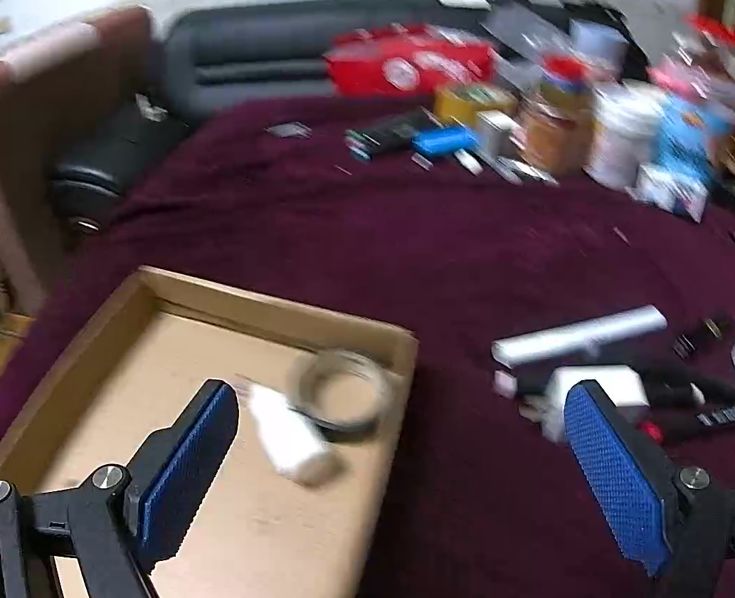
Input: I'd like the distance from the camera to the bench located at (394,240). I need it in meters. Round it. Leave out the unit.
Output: 0.38
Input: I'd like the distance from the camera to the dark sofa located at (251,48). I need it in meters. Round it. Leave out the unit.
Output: 1.28
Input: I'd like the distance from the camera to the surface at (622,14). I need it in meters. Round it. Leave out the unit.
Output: 1.19
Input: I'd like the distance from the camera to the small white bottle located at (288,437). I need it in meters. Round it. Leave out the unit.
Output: 0.22
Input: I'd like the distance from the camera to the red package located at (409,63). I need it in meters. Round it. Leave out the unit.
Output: 0.98
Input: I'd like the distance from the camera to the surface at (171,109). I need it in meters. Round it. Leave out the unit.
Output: 1.36
